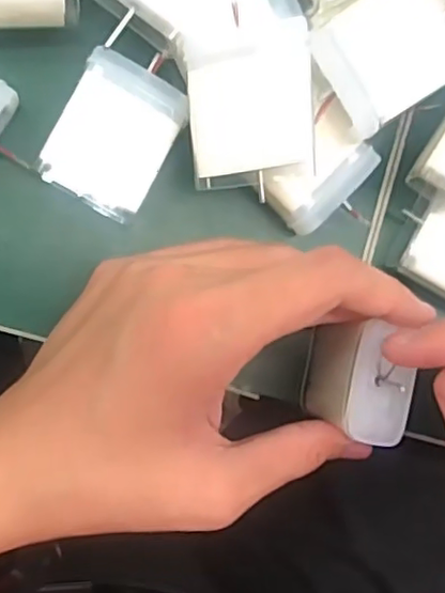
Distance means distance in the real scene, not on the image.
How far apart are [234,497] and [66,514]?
54 mm

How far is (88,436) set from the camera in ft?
0.641

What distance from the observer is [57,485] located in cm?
19.8

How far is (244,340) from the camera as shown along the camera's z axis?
19.0 centimetres

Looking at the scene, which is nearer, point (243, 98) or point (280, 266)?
point (280, 266)

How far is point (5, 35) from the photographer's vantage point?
23.1 centimetres

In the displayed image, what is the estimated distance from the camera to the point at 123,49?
0.236 metres

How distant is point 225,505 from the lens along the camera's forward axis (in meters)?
0.211

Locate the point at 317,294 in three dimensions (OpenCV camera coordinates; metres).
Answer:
(0.027, 0.000, 0.196)

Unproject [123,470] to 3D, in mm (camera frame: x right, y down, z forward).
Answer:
(-31, 54, 197)

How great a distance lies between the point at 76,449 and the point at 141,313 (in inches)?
1.83

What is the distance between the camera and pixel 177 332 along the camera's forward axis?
18.8cm

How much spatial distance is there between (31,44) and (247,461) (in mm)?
166

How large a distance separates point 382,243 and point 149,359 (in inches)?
5.07

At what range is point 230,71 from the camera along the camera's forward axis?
227 millimetres

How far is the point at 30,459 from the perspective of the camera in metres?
0.201

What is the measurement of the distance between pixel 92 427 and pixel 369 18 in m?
0.168

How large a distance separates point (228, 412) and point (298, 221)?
0.079 metres

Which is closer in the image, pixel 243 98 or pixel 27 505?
pixel 27 505

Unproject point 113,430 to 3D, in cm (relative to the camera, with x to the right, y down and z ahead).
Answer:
(-3.4, 4.1, 19.4)
